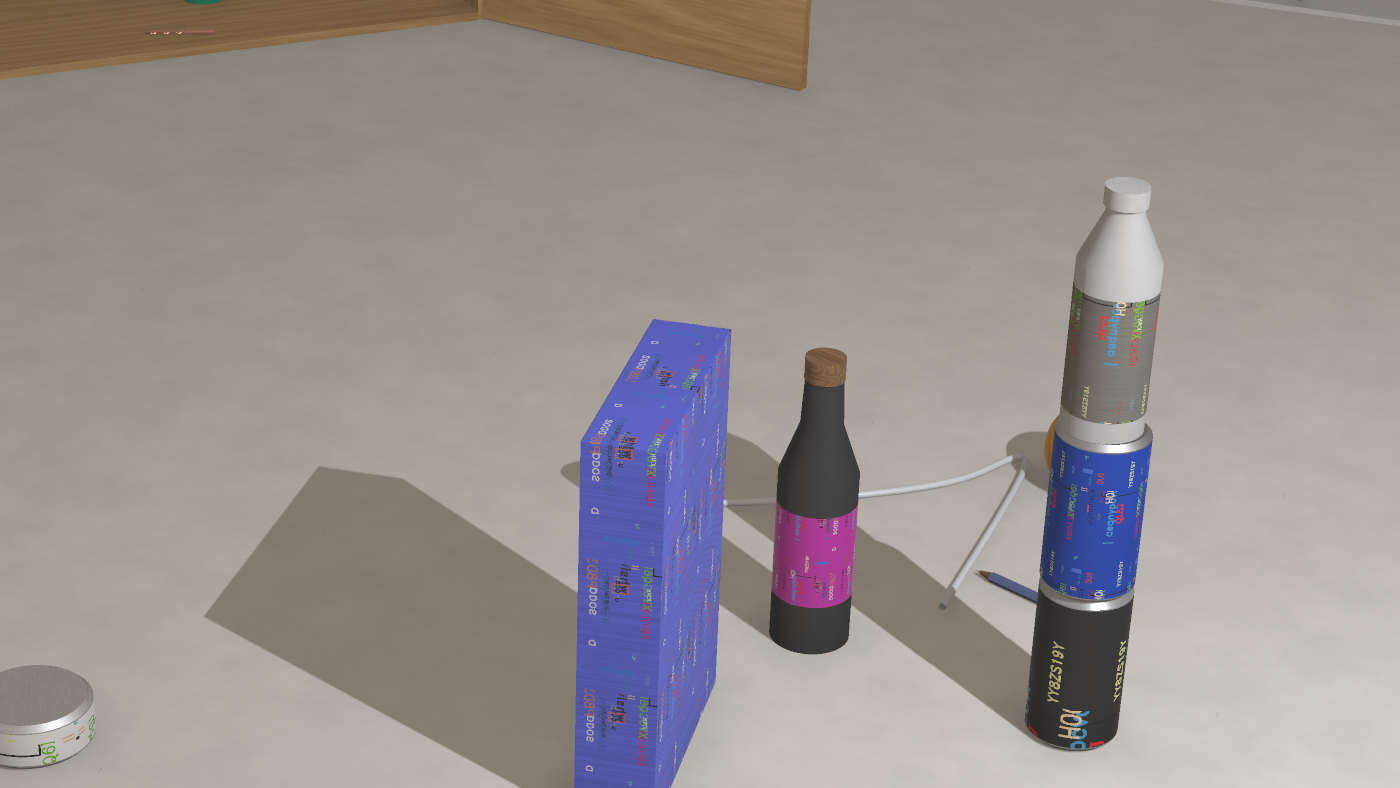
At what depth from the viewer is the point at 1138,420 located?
6.073ft

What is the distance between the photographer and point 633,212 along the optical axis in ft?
9.190

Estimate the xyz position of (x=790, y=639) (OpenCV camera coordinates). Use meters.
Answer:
(0.067, 0.182, 2.059)

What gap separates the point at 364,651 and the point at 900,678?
0.394m

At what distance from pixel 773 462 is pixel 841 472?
1.086ft

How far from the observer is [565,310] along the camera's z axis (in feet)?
8.484

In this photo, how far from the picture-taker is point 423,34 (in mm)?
3258

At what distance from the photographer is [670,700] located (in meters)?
1.855

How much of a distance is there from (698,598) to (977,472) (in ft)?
1.563

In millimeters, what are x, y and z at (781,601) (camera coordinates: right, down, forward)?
(60, 153, 2053)

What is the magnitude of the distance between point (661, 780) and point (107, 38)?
63.47 inches

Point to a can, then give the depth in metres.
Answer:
[1094,516], 1.868 metres

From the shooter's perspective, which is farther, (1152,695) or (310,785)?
(1152,695)

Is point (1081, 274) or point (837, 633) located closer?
point (1081, 274)

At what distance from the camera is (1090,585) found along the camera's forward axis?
1.892 metres

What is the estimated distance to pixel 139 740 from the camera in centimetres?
192.8

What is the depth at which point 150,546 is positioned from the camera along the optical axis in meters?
2.168

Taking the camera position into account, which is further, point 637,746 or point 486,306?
point 486,306
